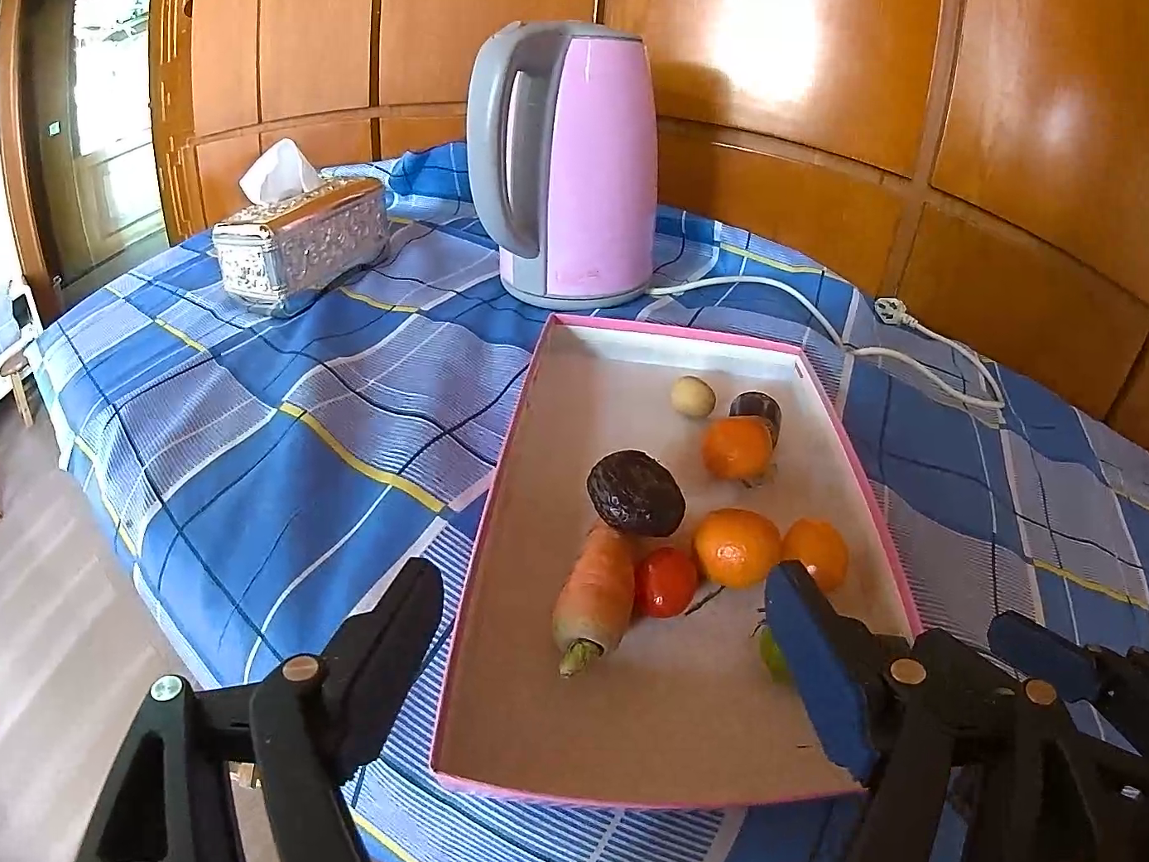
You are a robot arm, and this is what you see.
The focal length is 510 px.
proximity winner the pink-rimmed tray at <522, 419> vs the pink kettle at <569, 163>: The pink-rimmed tray.
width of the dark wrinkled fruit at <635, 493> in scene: 44 mm.
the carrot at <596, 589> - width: 29 mm.
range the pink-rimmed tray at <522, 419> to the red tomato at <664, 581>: 124 mm.
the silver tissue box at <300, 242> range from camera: 394 mm.
